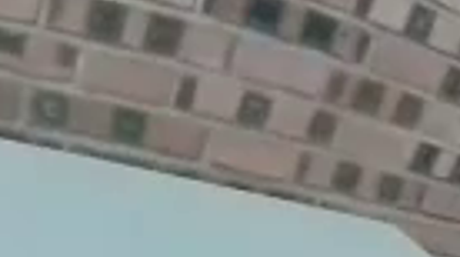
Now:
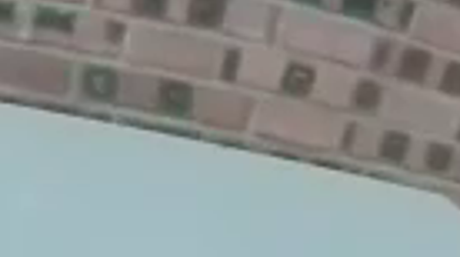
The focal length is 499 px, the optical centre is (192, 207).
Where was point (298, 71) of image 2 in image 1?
[254, 101]
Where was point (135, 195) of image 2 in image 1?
[90, 231]
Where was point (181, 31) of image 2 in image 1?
[137, 57]
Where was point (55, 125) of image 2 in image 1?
[2, 152]
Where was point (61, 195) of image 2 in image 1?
[13, 232]
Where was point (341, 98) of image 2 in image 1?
[296, 129]
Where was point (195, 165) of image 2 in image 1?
[149, 197]
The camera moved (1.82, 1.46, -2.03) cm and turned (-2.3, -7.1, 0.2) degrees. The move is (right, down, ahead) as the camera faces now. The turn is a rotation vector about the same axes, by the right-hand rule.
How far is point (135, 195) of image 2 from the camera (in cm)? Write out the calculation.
Match in image 1: (90, 231)
Lens distortion: small
Corrected for the turn = (90, 231) rotated by (2.3, 7.1, -0.2) degrees = (153, 211)
Parallax in x = 153 − 135 = 18 px
Pixels from centre = 153 − 192 = -39 px
Depth = (focal length × move right − pixels from centre × move ahead) / parallax = (499 × 1.82 − (-39) × (-2.03)) / 18 = (908.18 − 79.17) / 18 = 829.01 / 18 = 46.1 cm
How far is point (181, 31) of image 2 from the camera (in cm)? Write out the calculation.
Match in image 1: (137, 57)
Lens distortion: too large to triangulate
Estimated depth ≈ 60.1 cm
